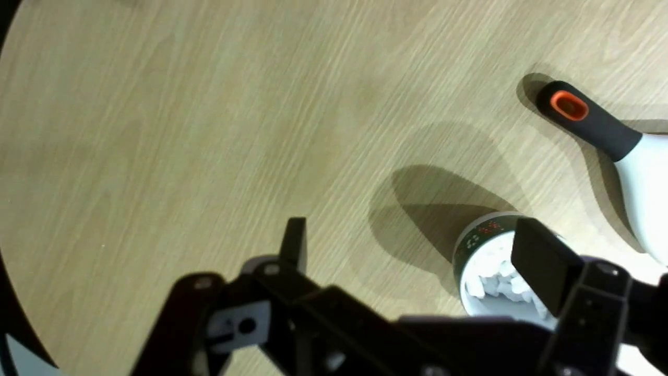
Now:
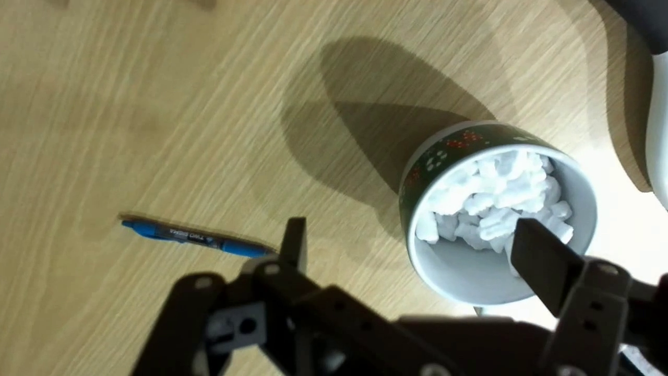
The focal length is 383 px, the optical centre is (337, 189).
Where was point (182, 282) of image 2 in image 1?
on the gripper
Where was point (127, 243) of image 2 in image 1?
hidden
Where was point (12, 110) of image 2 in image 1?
[205, 225]
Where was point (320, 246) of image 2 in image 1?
[399, 305]
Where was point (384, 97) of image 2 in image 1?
[435, 199]
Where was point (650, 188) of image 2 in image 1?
[647, 249]
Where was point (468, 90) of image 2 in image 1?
[492, 191]
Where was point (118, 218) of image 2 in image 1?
hidden
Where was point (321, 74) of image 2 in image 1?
[393, 189]
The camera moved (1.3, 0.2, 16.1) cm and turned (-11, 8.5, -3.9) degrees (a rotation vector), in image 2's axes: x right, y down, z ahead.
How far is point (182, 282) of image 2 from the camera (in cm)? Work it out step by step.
In image 1: it moves with the camera, so can't triangulate
Depth ≈ 10.7 cm
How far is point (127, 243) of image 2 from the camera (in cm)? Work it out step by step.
In image 1: hidden, so can't triangulate
Depth ≈ 35.2 cm
